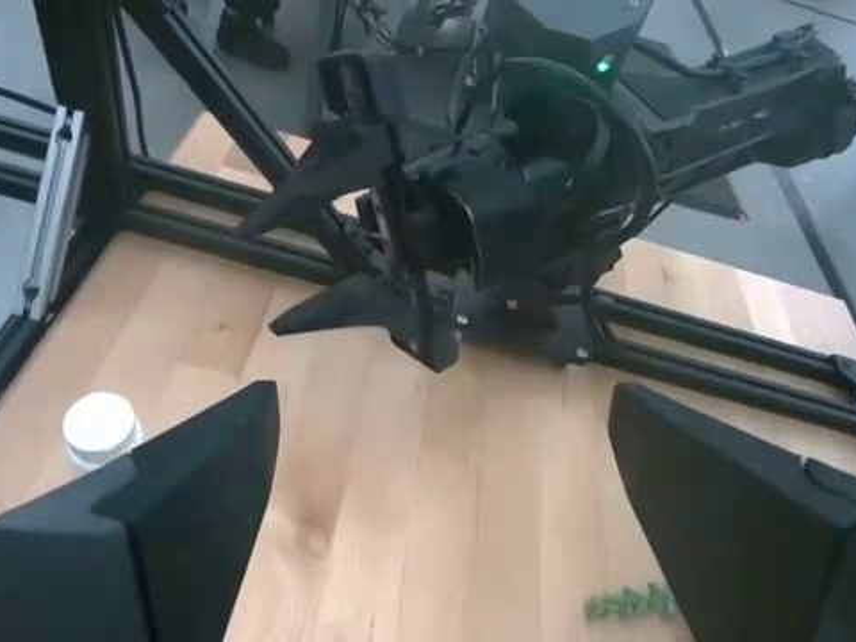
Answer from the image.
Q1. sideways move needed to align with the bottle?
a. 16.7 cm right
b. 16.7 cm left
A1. b.

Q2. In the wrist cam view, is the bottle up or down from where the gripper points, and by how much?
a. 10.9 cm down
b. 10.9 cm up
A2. a.

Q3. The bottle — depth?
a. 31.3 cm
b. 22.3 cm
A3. a.

